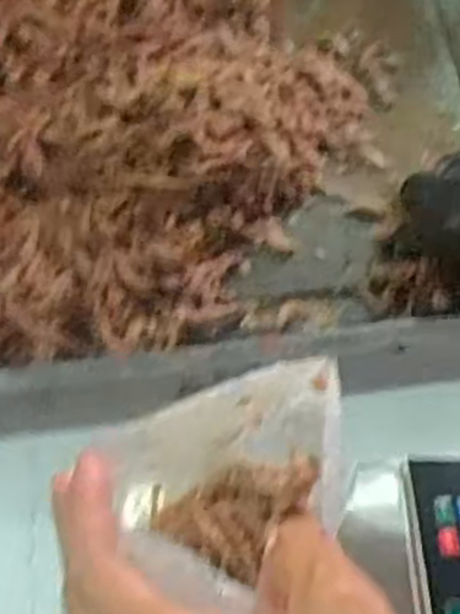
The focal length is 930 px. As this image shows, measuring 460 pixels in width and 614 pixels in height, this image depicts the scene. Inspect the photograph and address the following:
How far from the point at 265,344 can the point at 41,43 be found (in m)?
0.268

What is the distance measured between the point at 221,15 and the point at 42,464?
13.39 inches

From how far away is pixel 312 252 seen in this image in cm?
59.9

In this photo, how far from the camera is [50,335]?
22.11 inches

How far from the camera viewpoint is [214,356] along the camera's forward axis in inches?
21.08

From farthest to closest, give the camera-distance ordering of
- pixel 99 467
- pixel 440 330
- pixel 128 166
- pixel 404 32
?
pixel 404 32, pixel 128 166, pixel 440 330, pixel 99 467

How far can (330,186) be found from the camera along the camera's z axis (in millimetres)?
616

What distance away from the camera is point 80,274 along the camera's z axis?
57.4cm

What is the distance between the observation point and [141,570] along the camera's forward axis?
0.923 ft

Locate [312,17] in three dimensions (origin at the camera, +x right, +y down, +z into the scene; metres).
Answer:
(0.060, -0.211, 0.660)

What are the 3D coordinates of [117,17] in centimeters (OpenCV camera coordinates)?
(-8.1, -20.4, 64.4)

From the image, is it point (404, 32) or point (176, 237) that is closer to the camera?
point (176, 237)

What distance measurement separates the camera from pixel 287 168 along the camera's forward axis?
598 mm

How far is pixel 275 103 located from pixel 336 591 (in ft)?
1.335

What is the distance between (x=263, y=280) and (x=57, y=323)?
130 mm

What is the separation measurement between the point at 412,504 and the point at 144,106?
0.297 meters

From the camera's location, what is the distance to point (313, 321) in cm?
58.0

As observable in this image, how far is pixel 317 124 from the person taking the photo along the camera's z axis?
61.8 cm

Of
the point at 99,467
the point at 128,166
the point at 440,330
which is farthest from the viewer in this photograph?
the point at 128,166

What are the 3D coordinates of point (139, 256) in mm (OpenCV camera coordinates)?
(-56, -32, 574)

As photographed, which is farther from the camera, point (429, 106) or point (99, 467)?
point (429, 106)

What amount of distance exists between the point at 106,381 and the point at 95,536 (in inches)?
10.15

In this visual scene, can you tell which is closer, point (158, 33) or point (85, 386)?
point (85, 386)
